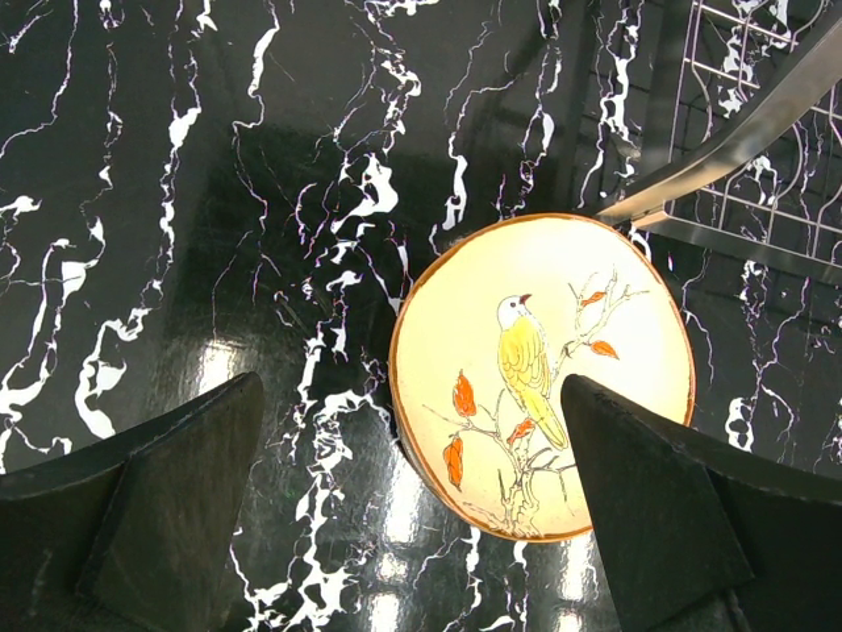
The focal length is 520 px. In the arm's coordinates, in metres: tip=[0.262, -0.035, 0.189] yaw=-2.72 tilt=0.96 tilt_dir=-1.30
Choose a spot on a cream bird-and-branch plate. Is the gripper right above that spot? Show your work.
Cream bird-and-branch plate: at (542, 299)
Spot straight below the gripper: (359, 373)
Offset right in the image ≈ 0.114 m
Offset up in the image ≈ 0.049 m
Image right, in the arm's axes = (cos(yaw), sin(yaw)) = (cos(-2.72), sin(-2.72)) = (-0.912, -0.409)
Image up, in the arm's axes = (-sin(yaw), cos(yaw)) = (0.409, -0.912)
Move = offset right × image right + offset up × image up = 0.114 × (-0.912, -0.409) + 0.049 × (0.409, -0.912) = (-0.084, -0.091) m
Target = tip + move = (0.262, -0.035) + (-0.084, -0.091) = (0.178, -0.126) m
Distance to move = √((-0.084)² + (-0.091)²) = 0.124 m
Lined up (within 0.02 m)? 0.124 ≥ 0.02, so no
